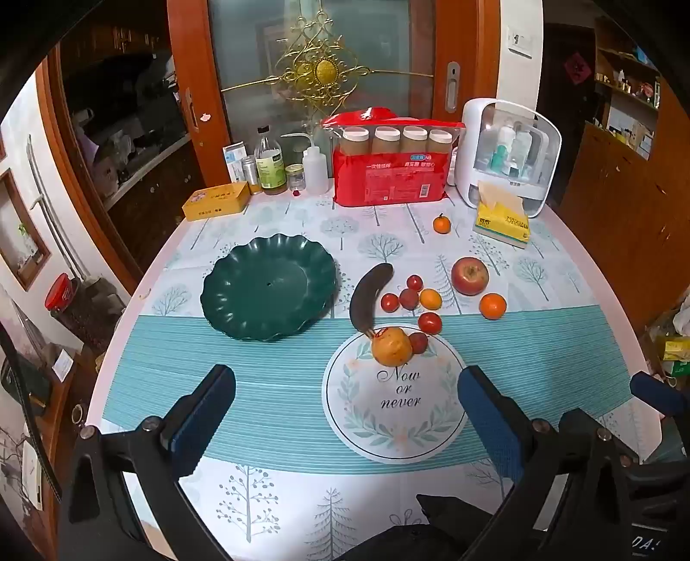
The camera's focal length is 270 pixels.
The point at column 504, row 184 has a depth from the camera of 0.518 m.
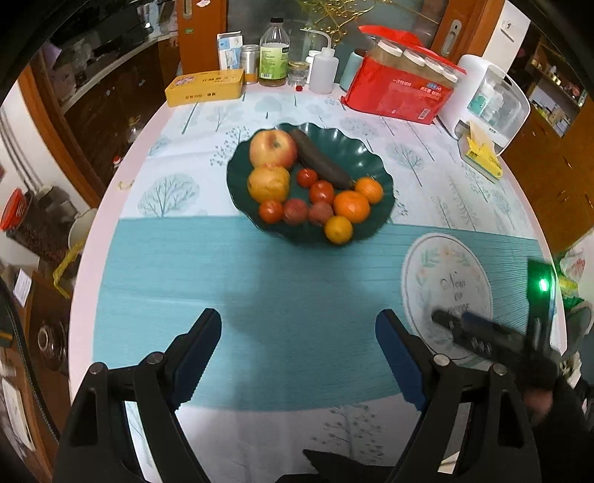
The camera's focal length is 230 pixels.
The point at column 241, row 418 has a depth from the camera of 0.185 m.
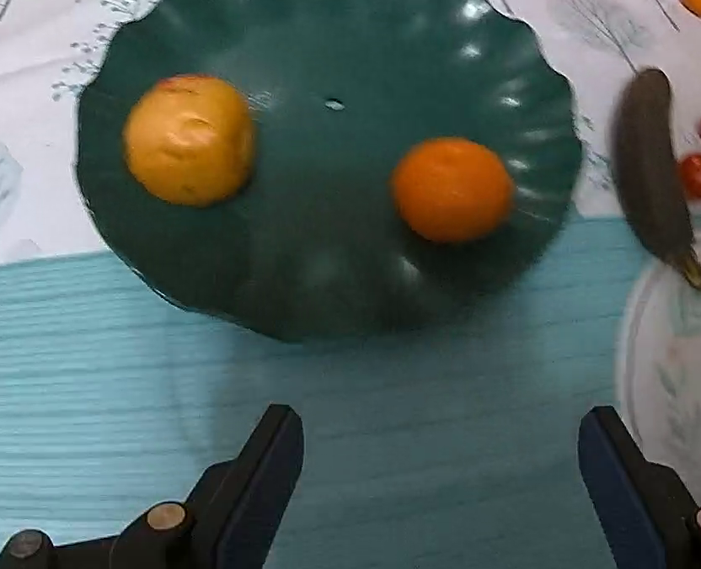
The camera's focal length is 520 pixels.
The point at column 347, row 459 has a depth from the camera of 0.187 m.
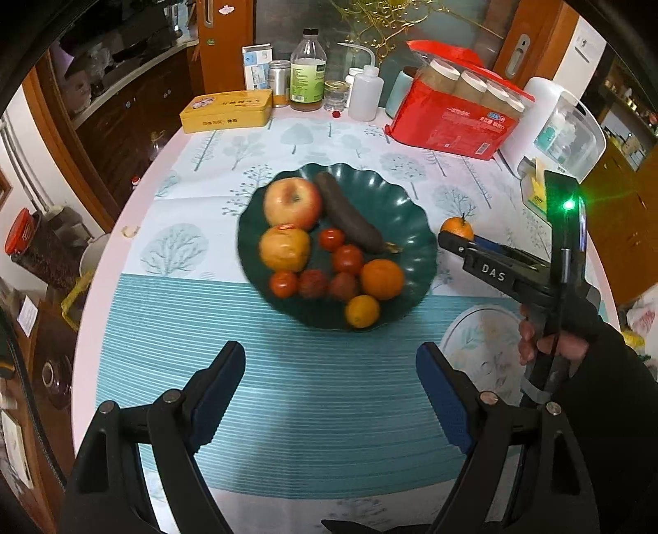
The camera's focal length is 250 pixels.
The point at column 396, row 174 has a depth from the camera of 0.391 m.
